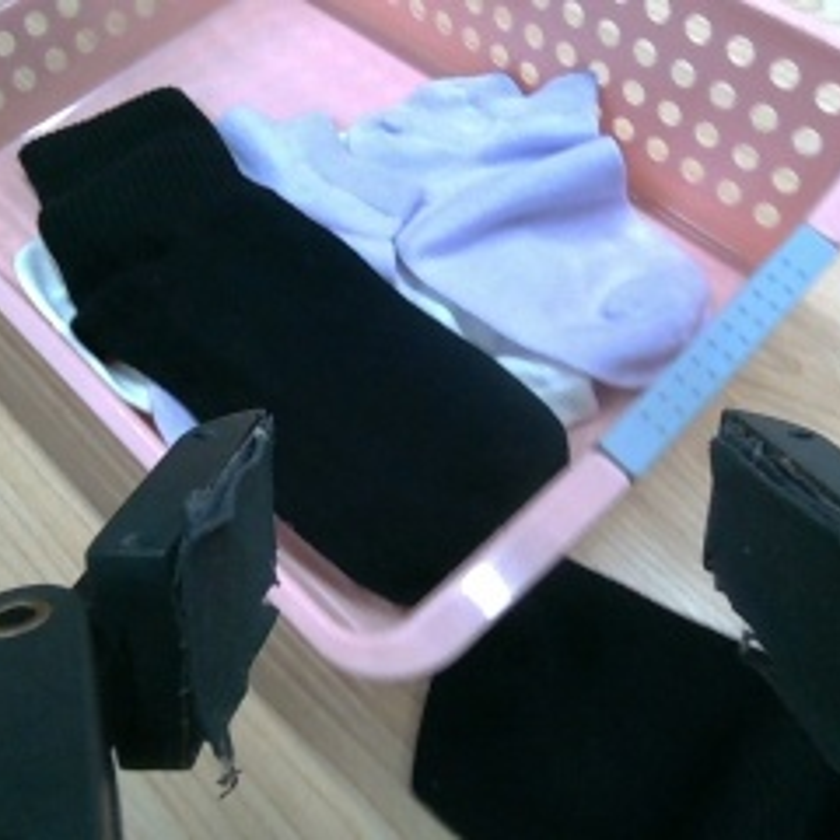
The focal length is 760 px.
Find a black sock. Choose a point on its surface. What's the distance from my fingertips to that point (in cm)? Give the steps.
Where the fingertips would meet: pixel (486, 463), depth ≈ 11.2 cm
Black sock: pixel (316, 369), depth ≈ 23.5 cm
Forward = object depth - fingertip depth = 23.5 - 11.2 = 12.3 cm
Right of the fingertips ≈ -4.2 cm
Down from the fingertips ≈ -2.2 cm
Straight-line distance = sqrt(forward^2 + right^2 + down^2) = sqrt(12.3^2 + (-4.2)^2 + (-2.2)^2) = 13.2 cm
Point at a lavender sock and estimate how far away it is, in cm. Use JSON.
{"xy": [526, 225], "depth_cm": 26.3}
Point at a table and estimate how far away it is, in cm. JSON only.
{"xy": [348, 754], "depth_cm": 20.7}
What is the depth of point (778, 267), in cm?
17.1
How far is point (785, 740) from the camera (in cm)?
19.7
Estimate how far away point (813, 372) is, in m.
0.252
